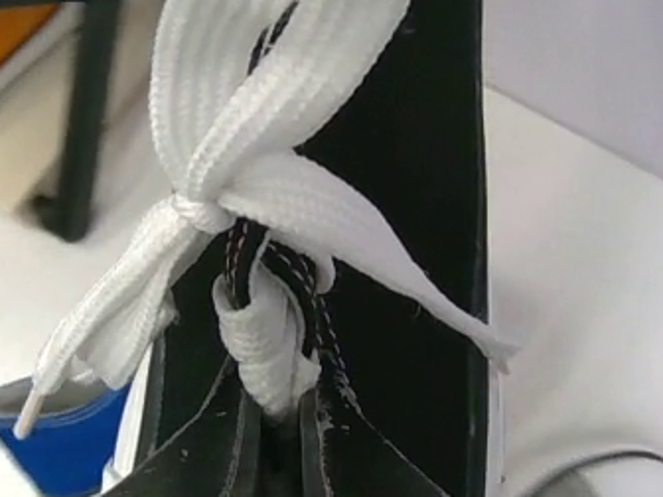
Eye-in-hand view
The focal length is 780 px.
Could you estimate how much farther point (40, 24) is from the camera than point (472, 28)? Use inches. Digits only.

13.3

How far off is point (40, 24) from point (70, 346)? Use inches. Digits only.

16.8

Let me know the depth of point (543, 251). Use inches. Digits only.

17.5

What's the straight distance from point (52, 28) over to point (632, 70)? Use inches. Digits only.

13.9

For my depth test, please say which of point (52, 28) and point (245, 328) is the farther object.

point (52, 28)

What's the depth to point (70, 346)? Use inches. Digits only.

4.9

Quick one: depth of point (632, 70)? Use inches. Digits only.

15.7

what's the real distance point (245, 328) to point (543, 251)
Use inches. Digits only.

14.1

